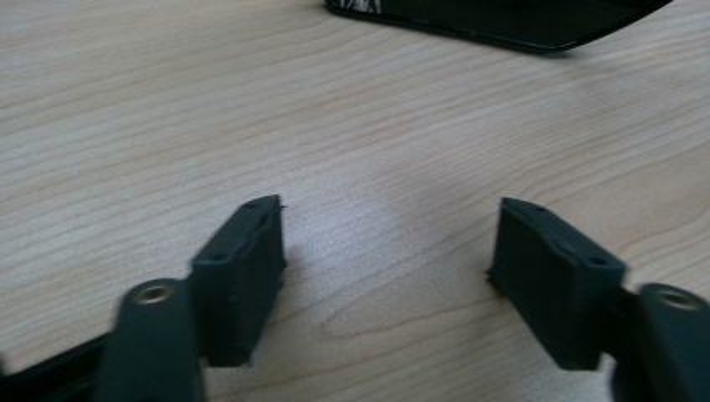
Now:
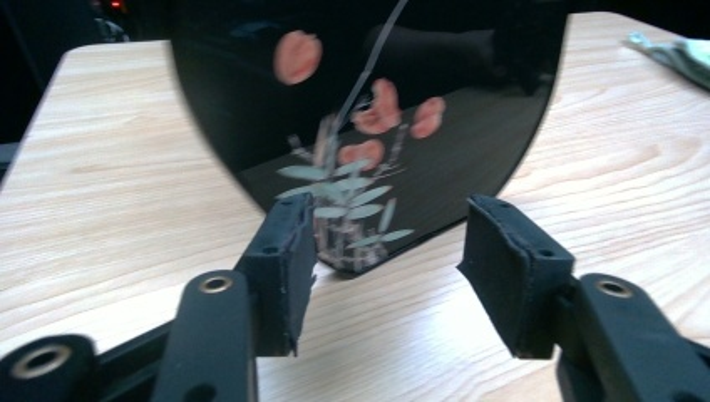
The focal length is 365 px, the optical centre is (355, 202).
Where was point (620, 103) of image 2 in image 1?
out of view
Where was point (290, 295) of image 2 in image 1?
on the gripper
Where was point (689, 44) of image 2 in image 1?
out of view
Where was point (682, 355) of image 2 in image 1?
on the gripper
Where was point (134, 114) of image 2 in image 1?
out of view
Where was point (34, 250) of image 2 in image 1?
out of view
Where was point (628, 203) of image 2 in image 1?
out of view
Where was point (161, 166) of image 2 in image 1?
out of view
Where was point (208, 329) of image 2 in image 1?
on the gripper
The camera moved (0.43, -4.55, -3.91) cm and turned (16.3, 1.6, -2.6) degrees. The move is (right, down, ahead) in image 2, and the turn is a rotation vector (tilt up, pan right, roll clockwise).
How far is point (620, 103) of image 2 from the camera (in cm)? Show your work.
Same point in image 1: out of view, so can't triangulate
Depth by eye ≈ 36.4 cm
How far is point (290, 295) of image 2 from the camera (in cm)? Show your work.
Same point in image 1: it moves with the camera, so can't triangulate
Depth by eye ≈ 7.6 cm
